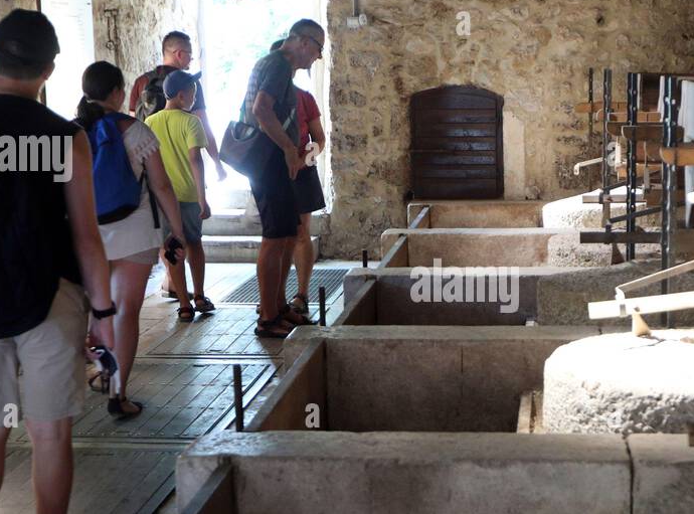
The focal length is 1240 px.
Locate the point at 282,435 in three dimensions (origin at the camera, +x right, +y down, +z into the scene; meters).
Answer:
(-0.18, 0.51, 3.53)

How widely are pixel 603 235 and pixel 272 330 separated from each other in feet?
7.62

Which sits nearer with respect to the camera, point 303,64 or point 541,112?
point 303,64

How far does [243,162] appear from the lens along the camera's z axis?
281 inches

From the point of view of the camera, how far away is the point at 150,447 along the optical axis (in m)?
5.23

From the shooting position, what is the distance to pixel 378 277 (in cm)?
659

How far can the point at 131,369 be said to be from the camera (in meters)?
6.01

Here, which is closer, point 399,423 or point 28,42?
point 28,42

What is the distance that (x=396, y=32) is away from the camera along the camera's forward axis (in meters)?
11.9

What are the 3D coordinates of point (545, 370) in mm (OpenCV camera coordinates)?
(672, 384, 4146)

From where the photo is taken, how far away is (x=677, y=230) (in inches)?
220

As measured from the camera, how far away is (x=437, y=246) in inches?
329

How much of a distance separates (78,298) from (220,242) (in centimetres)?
802

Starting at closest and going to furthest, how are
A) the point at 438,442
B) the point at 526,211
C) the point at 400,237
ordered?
the point at 438,442 < the point at 400,237 < the point at 526,211

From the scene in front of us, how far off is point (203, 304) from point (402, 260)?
144 centimetres

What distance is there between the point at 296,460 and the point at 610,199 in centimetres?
487

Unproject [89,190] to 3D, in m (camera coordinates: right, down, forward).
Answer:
(-0.74, -0.19, 3.70)

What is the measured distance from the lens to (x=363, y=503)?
3272 millimetres

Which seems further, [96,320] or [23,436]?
[23,436]

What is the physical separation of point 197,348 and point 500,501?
429 cm

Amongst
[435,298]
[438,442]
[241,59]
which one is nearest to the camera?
[438,442]

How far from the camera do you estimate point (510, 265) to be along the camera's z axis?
26.9ft

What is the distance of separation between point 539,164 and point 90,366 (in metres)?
6.31
